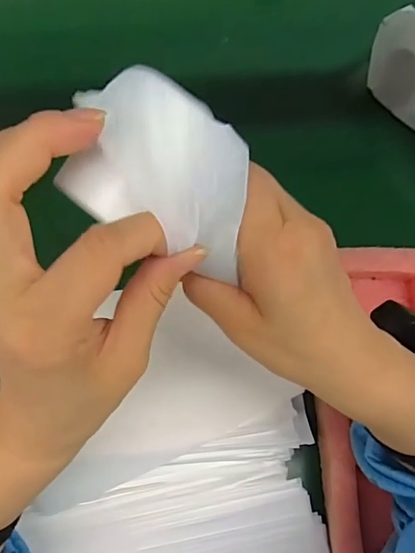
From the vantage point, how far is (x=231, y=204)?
0.700 ft

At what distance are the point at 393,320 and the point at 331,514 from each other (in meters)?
0.158

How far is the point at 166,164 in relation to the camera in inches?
7.29

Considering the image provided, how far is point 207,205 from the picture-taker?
0.199m

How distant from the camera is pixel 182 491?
1.139 feet

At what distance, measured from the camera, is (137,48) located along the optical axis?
0.511m

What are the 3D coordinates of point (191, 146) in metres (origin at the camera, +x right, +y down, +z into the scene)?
(-0.008, -0.046, 0.188)

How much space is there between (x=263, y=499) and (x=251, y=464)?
33mm

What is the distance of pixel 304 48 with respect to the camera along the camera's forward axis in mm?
524

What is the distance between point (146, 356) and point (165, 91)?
0.103 m

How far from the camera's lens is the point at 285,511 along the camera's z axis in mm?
353

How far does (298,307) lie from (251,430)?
146 mm

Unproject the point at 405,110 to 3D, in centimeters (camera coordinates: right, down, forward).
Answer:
(17.9, -14.5, 50.1)

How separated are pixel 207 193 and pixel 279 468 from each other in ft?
0.820

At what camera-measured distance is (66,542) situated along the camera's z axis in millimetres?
311

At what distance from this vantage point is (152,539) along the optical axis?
33.2cm

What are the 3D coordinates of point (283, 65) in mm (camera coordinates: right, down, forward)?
(68, -194, 513)
